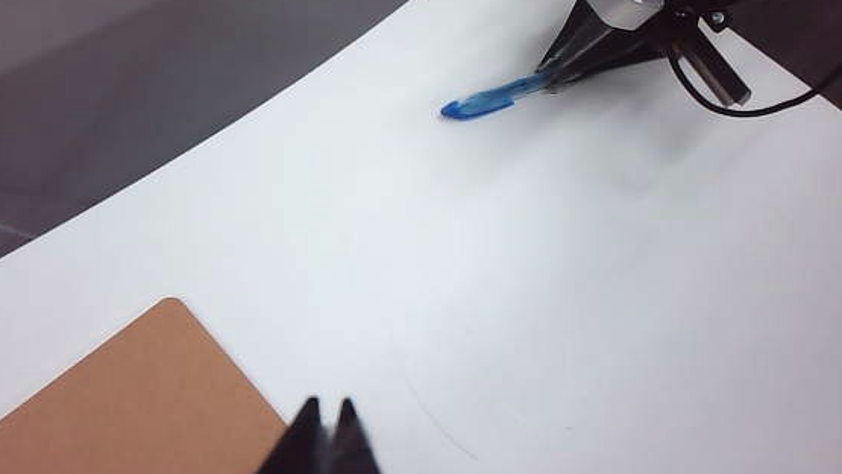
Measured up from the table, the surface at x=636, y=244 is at 0.0 cm.
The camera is 36.2 cm above the table.
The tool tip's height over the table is 26.1 cm.
